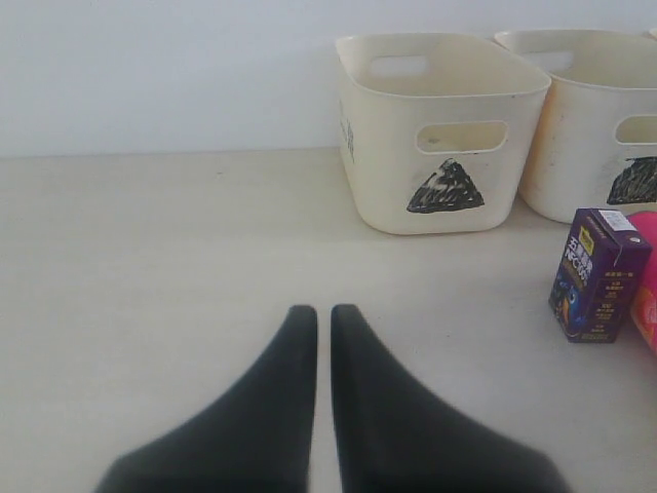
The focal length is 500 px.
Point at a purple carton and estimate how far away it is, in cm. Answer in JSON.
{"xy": [602, 273], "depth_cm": 33.6}
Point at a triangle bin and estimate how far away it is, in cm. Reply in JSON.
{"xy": [379, 154], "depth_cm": 45.4}
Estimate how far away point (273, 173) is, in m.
0.632
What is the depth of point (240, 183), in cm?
60.8
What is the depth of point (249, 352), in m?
0.373
